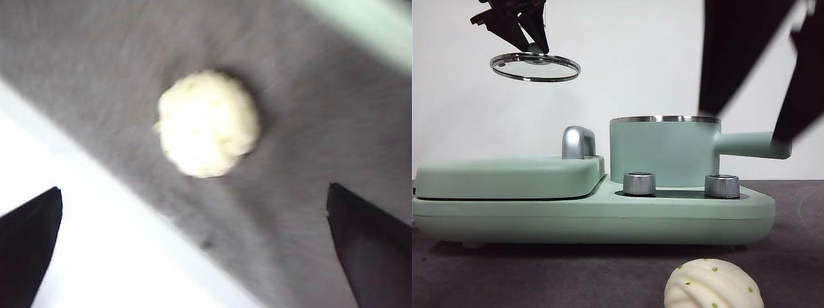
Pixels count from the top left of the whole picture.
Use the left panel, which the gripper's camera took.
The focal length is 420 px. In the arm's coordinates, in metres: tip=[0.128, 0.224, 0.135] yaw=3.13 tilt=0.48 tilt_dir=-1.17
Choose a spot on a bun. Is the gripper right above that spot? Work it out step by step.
Bun: pixel (206, 122)
Where the gripper would land: (232, 168)
Gap right in the image ~ -0.012 m
Gap up in the image ~ 0.023 m
Image right, in the arm's axes = (cos(yaw), sin(yaw)) = (cos(3.13), sin(3.13)) = (-1.000, 0.012)
Image up, in the arm's axes = (-sin(yaw), cos(yaw)) = (-0.012, -1.000)
Move = gap right * image right + gap up * image up = -0.012 * (-1.000, 0.012) + 0.023 * (-0.012, -1.000) = (0.012, -0.023) m
Goal = tip + move = (0.128, 0.224) + (0.012, -0.023) = (0.140, 0.201) m
Length of the move = sqrt(0.012**2 + (-0.023)**2) = 0.026 m
Lined up (within 0.02 m)? 0.026 >= 0.02, so no
